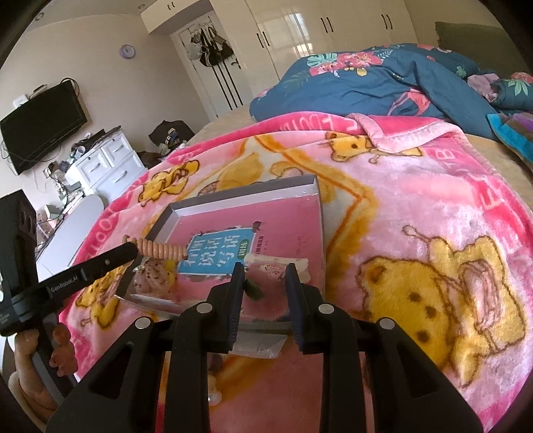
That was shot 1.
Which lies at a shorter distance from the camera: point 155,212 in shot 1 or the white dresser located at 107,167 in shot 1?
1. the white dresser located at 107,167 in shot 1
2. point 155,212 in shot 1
2.
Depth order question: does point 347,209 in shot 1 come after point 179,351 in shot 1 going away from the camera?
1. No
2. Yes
2.
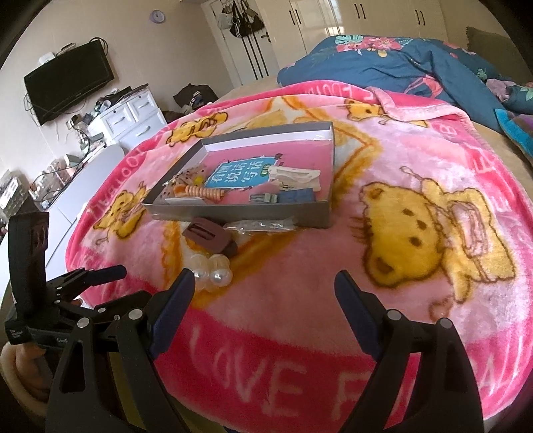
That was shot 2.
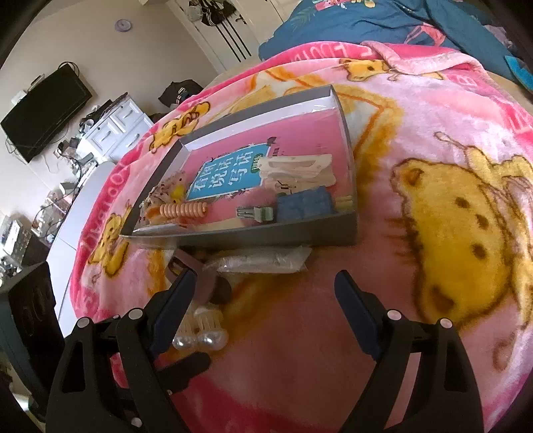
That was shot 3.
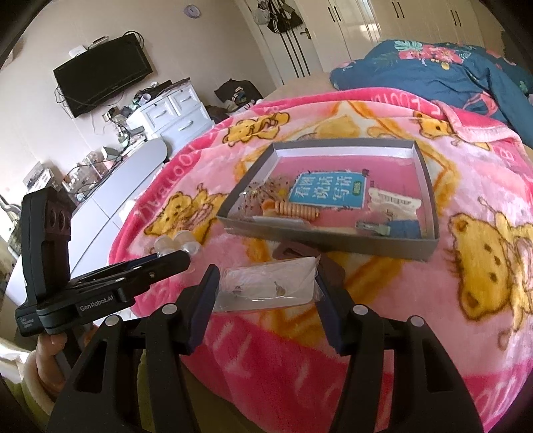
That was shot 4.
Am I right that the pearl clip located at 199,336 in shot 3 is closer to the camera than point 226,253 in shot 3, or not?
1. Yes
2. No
1.
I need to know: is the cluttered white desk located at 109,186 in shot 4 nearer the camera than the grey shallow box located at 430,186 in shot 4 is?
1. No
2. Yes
1.
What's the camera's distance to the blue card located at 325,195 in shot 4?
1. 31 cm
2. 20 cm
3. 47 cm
1.
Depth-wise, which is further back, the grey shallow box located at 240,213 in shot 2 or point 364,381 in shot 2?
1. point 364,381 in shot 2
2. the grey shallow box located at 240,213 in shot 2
2.
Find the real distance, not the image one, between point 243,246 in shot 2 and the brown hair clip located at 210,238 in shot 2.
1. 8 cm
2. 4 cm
2.
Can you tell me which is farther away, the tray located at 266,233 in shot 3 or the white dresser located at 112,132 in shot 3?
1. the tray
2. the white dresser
2.
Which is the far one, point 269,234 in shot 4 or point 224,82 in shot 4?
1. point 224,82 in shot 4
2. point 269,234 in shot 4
1.
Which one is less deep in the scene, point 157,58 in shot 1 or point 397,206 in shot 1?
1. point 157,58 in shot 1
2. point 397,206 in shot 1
2.
